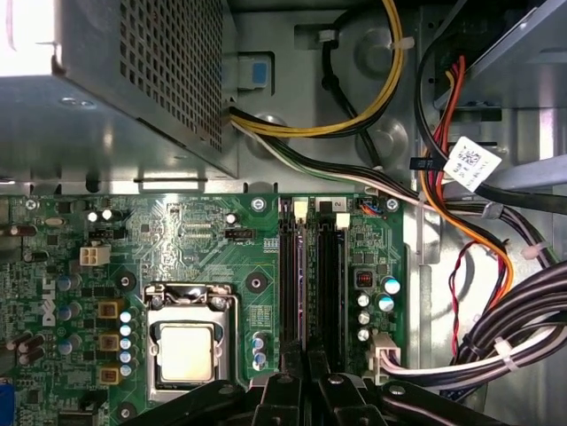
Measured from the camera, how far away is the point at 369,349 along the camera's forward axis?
17.9cm

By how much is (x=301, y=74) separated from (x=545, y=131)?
0.138 metres

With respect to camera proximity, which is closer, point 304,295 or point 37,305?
point 304,295

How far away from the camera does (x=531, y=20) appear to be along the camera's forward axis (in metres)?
0.112

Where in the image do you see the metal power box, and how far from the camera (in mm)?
[116,89], 72 mm

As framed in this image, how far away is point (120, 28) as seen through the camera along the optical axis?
0.239ft

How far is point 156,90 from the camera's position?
92 mm

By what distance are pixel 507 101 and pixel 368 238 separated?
0.329ft

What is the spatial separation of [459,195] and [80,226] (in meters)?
0.201

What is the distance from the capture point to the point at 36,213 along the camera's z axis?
202 mm

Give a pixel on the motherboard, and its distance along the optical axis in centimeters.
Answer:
(205, 257), 19.5 centimeters

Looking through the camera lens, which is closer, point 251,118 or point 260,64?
point 251,118

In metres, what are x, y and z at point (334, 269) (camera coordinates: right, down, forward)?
(0.027, 0.027, 0.183)

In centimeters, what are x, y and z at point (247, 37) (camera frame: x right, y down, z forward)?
(-2.0, -10.5, 20.5)

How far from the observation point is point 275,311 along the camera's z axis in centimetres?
19.1

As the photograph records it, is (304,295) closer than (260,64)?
Yes

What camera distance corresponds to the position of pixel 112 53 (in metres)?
0.070

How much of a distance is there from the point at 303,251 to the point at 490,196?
0.293 feet

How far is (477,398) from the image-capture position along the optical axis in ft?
0.434
